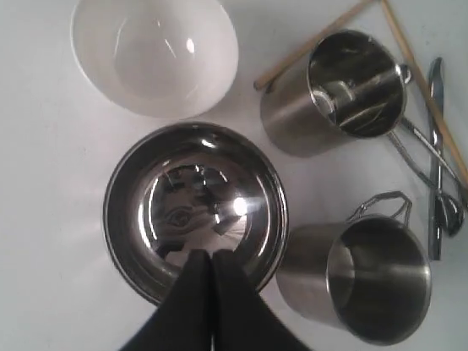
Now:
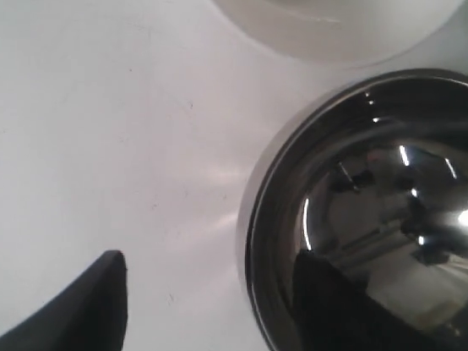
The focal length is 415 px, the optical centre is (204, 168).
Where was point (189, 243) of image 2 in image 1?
[78, 239]
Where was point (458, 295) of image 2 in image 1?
[233, 246]
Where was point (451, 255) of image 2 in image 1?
[230, 226]
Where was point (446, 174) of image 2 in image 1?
[221, 180]
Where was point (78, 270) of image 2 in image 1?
out of view
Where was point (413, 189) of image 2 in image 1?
[206, 189]
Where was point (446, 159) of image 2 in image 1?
[220, 171]
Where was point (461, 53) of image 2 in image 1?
[252, 132]
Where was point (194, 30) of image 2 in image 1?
[89, 108]
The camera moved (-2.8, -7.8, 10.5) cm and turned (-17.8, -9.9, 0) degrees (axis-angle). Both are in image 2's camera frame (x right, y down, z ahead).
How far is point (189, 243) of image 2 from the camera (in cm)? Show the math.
Same point in image 1: (78, 239)
Lens distortion: small
With the camera's turn undone = (78, 239) rotated by (17.8, 9.9, 0) degrees = (154, 108)
Disparity in y = 108 - 243 = -135 px
Pixels from centre = 108 - 168 = -60 px
Depth = (focal length · move down - pixels from centre · move ahead) / disparity = (415 · (-7.8) - (-60) · 10.5) / (-135) = (-3237 - (-630)) / (-135) = -2607 / (-135) = 19.3 cm
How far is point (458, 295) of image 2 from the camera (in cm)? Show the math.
Same point in image 1: (233, 246)
Lens distortion: small
With the camera's turn undone = (233, 246) rotated by (17.8, 9.9, 0) degrees = (307, 116)
Disparity in y = 116 - 295 = -179 px
Pixels from centre = 116 - 168 = -52 px
Depth = (focal length · move down - pixels from centre · move ahead) / disparity = (415 · (-7.8) - (-52) · 10.5) / (-179) = (-3237 - (-546)) / (-179) = -2691 / (-179) = 15.0 cm
